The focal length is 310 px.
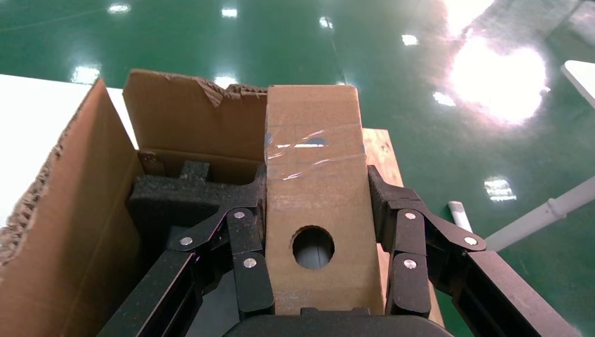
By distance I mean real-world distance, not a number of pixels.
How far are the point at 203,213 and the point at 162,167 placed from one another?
0.377 ft

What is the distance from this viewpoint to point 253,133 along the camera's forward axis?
47.8 centimetres

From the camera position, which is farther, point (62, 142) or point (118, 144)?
point (118, 144)

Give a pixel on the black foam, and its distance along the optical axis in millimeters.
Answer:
[175, 200], 461 millimeters

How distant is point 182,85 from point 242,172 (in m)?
0.196

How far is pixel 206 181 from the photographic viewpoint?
502 mm

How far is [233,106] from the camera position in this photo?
432mm

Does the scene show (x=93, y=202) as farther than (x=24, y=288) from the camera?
Yes

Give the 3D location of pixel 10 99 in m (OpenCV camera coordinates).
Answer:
(-0.487, -0.122, 0.510)

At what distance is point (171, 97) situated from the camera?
414 mm

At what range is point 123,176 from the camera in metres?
0.444

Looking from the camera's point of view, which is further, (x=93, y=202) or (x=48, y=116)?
(x=48, y=116)

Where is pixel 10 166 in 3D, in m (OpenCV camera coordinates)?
(-0.435, -0.009, 0.457)

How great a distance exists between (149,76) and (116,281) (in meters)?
0.300

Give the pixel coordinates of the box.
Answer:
(314, 211)

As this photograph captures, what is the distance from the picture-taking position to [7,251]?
246mm

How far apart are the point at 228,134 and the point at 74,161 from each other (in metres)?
0.205

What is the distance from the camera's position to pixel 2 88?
20.40 inches

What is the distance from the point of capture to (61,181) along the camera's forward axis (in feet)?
0.999
